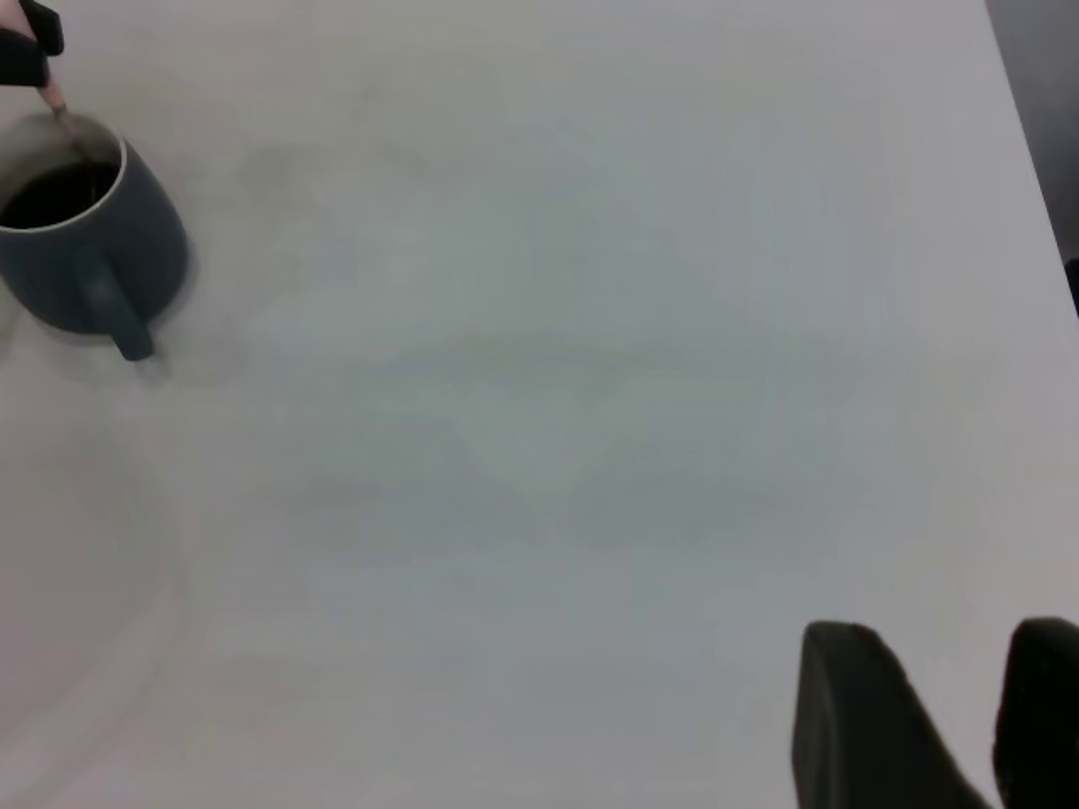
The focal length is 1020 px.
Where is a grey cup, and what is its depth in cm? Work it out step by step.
Position in the image: (91, 238)
Opposite edges: (95, 120), (95, 334)
Size in pixels = 334 - 120 = 214 px
Physical size: about 10.8 cm
Distance = focal length * physical size / size in pixels = 1020 * 10.8 / 214 = 51.5 cm
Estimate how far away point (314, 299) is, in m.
0.56
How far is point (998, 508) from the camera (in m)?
0.51
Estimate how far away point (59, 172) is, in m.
0.54
